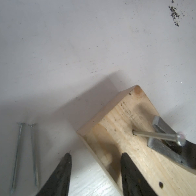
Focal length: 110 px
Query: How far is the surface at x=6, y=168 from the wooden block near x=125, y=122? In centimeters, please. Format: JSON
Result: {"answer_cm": 11.8}
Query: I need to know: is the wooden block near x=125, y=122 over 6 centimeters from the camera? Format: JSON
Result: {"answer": true}
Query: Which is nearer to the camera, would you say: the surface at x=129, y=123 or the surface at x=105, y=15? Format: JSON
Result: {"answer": "surface at x=129, y=123"}
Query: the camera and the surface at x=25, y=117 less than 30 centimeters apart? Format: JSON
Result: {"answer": true}
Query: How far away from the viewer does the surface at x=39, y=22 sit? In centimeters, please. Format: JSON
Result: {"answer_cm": 13.6}
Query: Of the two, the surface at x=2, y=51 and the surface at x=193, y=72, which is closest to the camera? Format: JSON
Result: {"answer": "surface at x=2, y=51"}
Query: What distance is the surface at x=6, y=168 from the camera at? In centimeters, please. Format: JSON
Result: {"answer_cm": 10.1}
